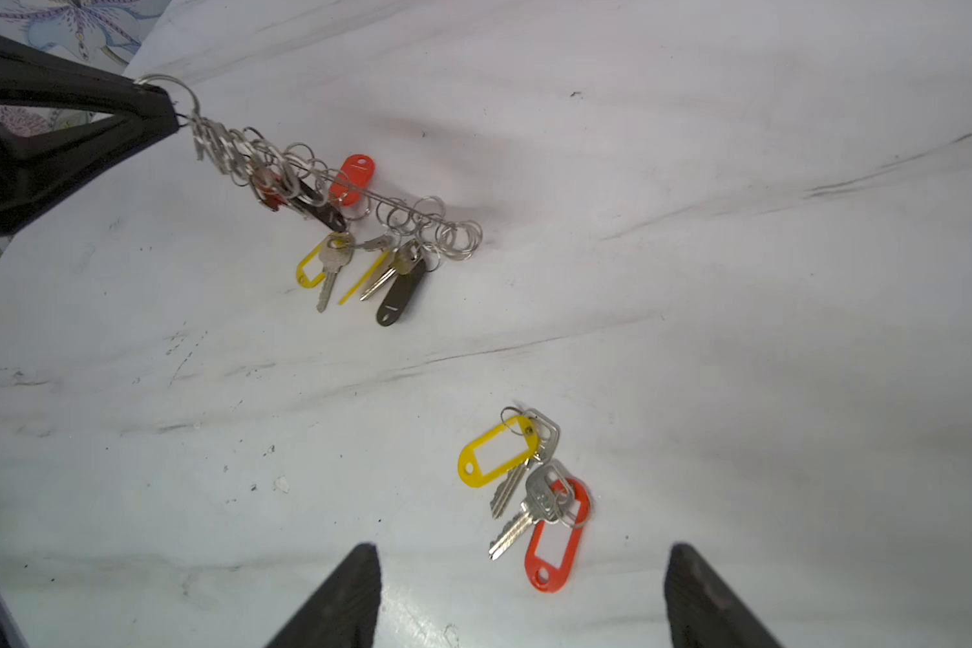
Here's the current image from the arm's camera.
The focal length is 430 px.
distance from fingertips to the yellow tag at (496, 452)?
(a) 5.5 in (b) 2.9 in
Answer: a
How far does the arm still need to advance before the fingertips are even with the orange-red tag at (552, 542)?
(a) 3.1 in (b) 1.5 in (c) 2.2 in
Answer: a
How far is the orange-red tag at (552, 542) laterally from where the fingertips are?
Answer: right 0.7 in
